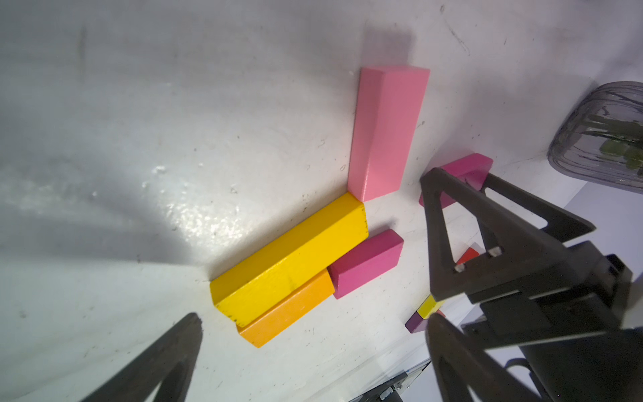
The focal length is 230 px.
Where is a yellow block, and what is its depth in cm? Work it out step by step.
Pixel: (255, 285)
Endpoints: (219, 309), (365, 213)
Span in the image = sqrt((365 - 219)^2 + (309 - 213)^2) = 175 px
Real span ≈ 8.8 cm
Depth = focal length * real span / span in the image = 230 * 8.8 / 175 = 11.6 cm
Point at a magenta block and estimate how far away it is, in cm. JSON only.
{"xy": [472, 168], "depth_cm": 17.3}
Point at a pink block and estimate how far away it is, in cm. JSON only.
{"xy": [394, 85], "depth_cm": 9.4}
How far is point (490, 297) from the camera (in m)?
0.127
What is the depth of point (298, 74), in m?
0.086
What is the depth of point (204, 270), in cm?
11.1
